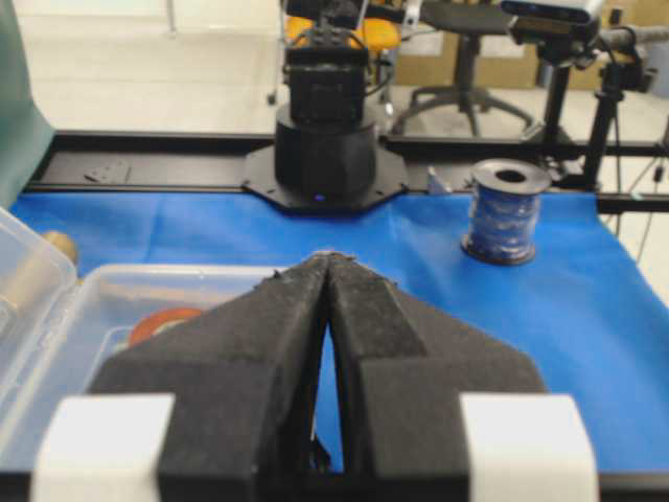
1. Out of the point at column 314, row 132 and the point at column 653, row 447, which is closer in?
the point at column 653, row 447
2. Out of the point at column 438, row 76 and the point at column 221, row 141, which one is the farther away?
the point at column 438, row 76
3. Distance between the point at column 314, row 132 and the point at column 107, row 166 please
about 28.2 cm
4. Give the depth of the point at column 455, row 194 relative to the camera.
about 73.4 cm
